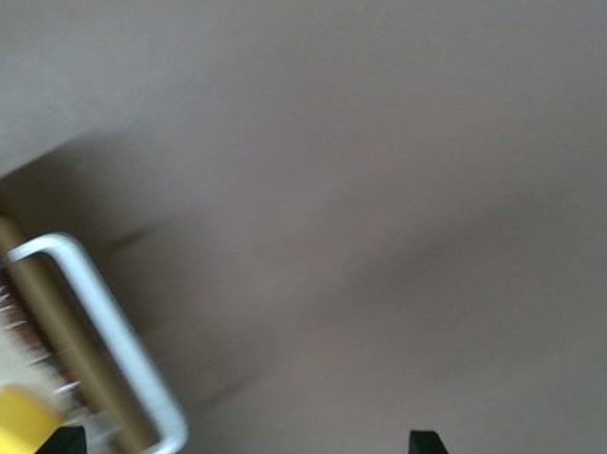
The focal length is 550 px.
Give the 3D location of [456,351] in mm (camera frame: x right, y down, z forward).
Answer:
(145, 119, 521)

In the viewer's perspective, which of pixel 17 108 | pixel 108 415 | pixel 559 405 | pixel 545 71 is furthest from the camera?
pixel 559 405

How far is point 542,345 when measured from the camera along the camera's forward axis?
0.529 meters

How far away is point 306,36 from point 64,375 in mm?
321

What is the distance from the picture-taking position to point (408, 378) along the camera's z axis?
52.0cm

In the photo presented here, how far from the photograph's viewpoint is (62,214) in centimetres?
46.3

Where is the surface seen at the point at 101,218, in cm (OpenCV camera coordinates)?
(-17.5, -0.7, 46.7)

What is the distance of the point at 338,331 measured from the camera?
0.506m

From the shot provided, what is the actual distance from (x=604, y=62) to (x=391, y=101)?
0.194 meters

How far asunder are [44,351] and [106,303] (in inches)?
1.84

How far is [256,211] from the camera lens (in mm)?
481

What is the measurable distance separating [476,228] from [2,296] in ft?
1.270

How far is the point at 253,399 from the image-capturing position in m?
0.507

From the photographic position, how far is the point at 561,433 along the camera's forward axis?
547 mm

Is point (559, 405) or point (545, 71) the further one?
point (559, 405)

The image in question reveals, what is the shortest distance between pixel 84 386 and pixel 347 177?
0.273 meters

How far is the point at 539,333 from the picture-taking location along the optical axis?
527 mm

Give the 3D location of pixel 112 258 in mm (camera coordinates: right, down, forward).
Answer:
(-167, 27, 473)

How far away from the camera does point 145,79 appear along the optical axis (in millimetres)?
454

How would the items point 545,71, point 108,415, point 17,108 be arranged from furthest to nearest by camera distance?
point 545,71 → point 17,108 → point 108,415

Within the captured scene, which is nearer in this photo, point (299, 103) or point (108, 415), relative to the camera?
point (108, 415)

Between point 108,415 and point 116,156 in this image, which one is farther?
point 116,156

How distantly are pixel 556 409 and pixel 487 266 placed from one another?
0.555 feet
